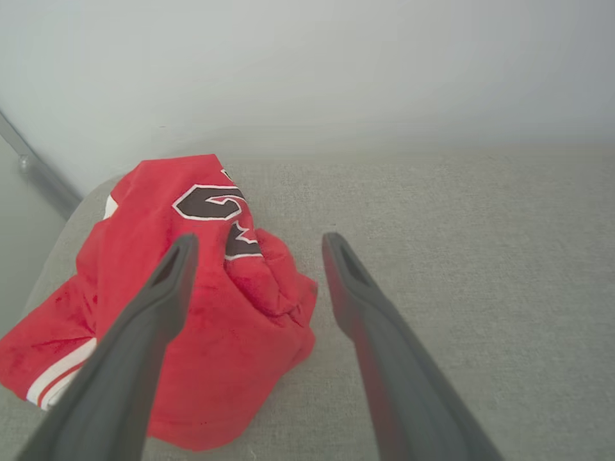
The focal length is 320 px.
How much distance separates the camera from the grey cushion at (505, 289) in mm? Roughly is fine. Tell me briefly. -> Roughly 250 millimetres.
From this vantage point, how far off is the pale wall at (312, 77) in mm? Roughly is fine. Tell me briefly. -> Estimated at 448 millimetres.
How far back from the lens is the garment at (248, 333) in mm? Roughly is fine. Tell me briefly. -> Roughly 173 millimetres from the viewpoint.
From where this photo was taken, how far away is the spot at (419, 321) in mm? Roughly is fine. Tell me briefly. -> About 234 millimetres.
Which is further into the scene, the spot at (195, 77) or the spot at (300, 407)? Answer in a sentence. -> The spot at (195, 77) lies farther out.
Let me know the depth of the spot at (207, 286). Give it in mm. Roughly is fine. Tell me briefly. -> Roughly 160 millimetres from the viewpoint.
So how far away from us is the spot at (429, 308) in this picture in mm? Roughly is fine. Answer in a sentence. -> It's 240 millimetres away.
